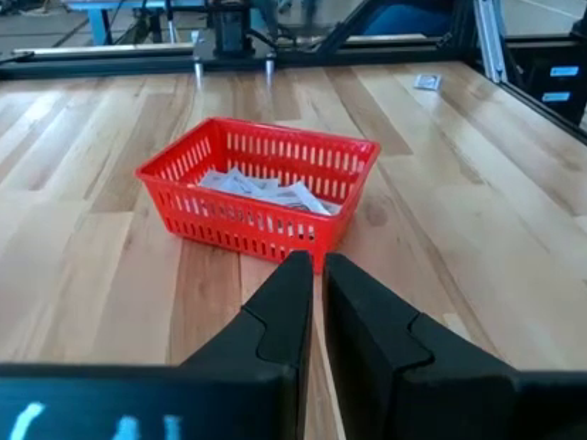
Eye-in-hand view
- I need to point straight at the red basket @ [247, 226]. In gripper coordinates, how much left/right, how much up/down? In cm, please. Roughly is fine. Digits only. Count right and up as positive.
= [-3, -7]
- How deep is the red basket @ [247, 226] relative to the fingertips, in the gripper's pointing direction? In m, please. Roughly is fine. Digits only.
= 0.18
